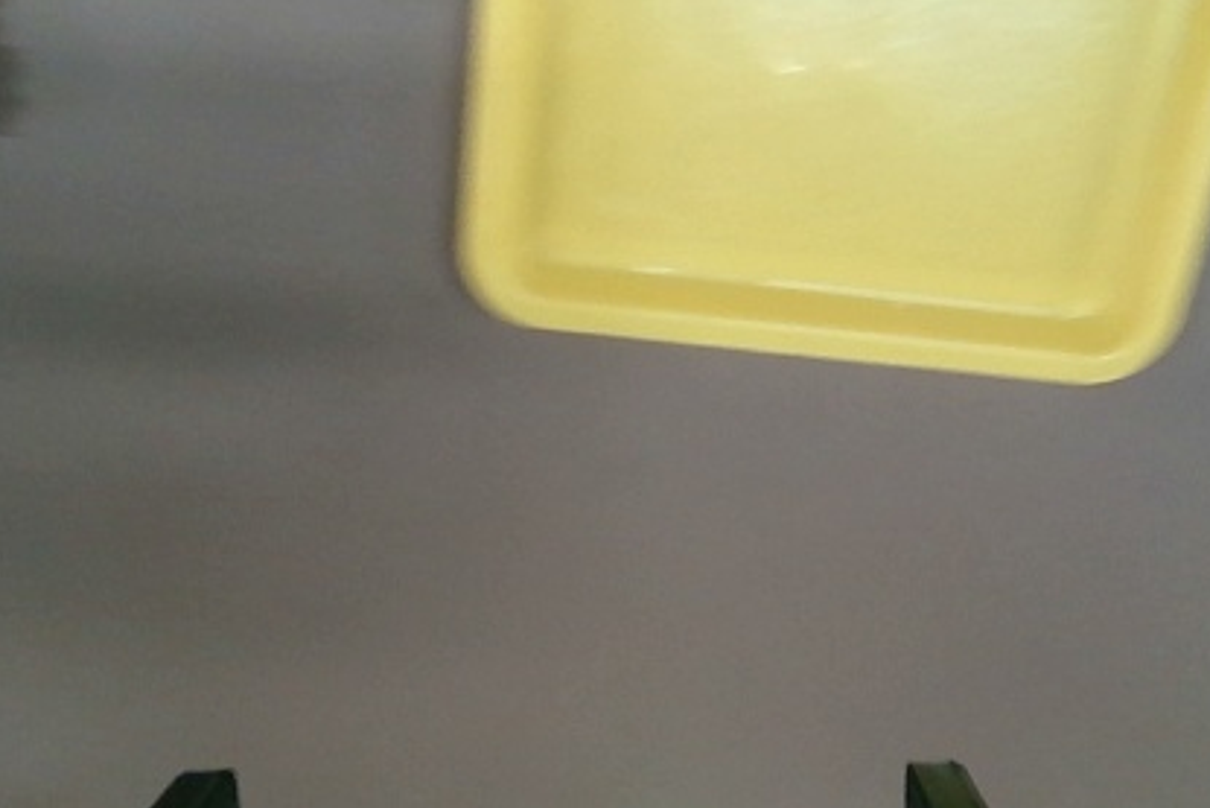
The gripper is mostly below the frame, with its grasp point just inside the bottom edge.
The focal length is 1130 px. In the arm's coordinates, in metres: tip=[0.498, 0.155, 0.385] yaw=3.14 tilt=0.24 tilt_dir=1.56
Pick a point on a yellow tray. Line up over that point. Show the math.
Yellow tray: pixel (870, 16)
Going straight down, the gripper lands at: (617, 214)
Offset right in the image ≈ 0.113 m
Offset up in the image ≈ 0.088 m
Image right, in the arm's axes = (cos(yaw), sin(yaw)) = (cos(3.14), sin(3.14)) = (-1.000, 0.002)
Image up, in the arm's axes = (-sin(yaw), cos(yaw)) = (-0.002, -1.000)
Move = offset right × image right + offset up × image up = 0.113 × (-1.000, 0.002) + 0.088 × (-0.002, -1.000) = (-0.113, -0.088) m
New position = tip + move = (0.498, 0.155) + (-0.113, -0.088) = (0.385, 0.067) m
Distance to move = √((-0.113)² + (-0.088)²) = 0.143 m
Lined up before moving (within 0.02 m)? 0.143 ≥ 0.02, so no
